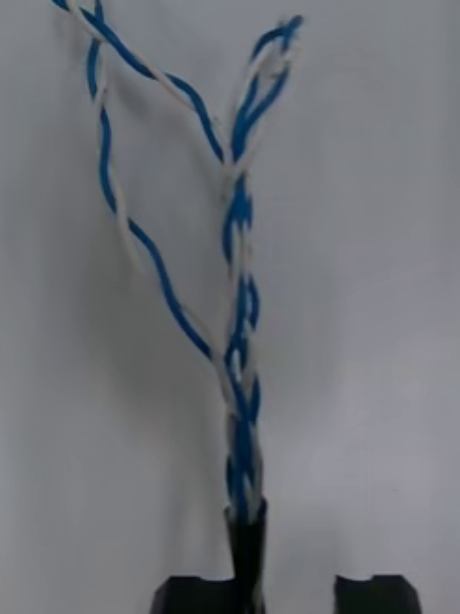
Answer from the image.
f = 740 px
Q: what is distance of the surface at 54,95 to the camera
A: 0.11 m
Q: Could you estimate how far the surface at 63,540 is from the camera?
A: 0.14 m
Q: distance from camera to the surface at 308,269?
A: 0.11 m
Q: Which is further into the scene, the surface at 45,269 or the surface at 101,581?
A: the surface at 101,581
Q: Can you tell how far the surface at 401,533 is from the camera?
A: 0.13 m
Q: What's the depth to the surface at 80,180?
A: 0.11 m
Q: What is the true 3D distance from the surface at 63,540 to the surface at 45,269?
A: 0.05 m
